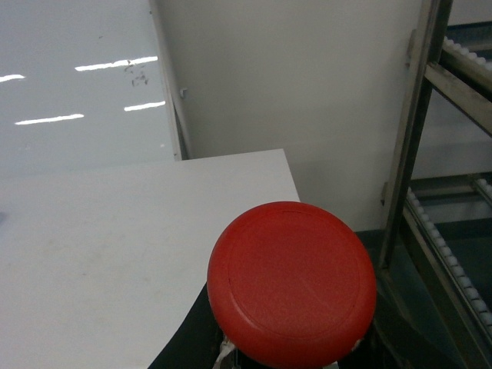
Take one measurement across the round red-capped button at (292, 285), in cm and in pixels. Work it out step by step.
Real size ≈ 3.6 cm
Edges: (206, 285), (376, 285)
Size in the image = 376 - 206 = 170 px
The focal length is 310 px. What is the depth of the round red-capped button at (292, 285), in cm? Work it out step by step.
Distance = focal length · real size / size in the image = 310 · 3.6 / 170 = 6.6 cm
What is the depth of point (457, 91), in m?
0.678
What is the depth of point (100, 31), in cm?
66.1
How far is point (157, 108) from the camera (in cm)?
70.6
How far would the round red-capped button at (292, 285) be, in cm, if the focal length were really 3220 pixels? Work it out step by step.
Distance = focal length · real size / size in the image = 3220 · 3.6 / 170 = 68.2 cm
